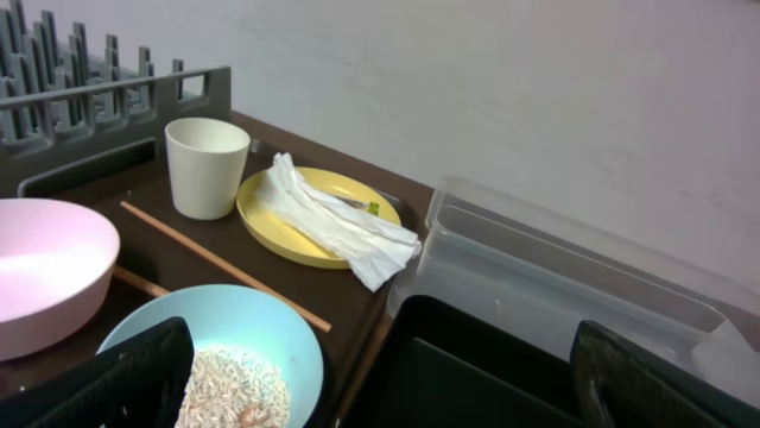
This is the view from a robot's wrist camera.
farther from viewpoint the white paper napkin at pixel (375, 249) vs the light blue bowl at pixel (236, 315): The white paper napkin.
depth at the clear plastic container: 43.2 cm.
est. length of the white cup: 10.0 cm.
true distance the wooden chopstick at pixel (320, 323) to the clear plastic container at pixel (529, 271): 24.8 cm.
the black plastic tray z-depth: 31.8 cm.
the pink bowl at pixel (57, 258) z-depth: 28.2 cm.
